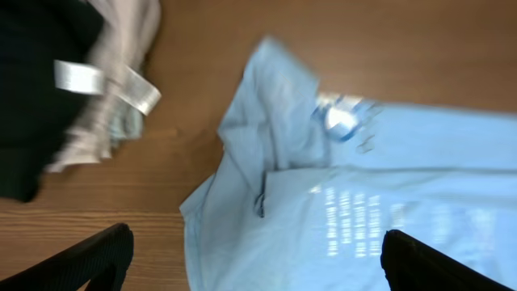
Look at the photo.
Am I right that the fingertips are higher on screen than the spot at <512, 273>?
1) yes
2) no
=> 1
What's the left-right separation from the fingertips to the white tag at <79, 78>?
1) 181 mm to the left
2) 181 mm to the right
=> 1
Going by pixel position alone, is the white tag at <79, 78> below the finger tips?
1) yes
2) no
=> 2
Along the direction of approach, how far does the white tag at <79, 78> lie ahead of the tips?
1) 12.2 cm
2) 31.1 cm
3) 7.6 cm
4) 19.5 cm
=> 4
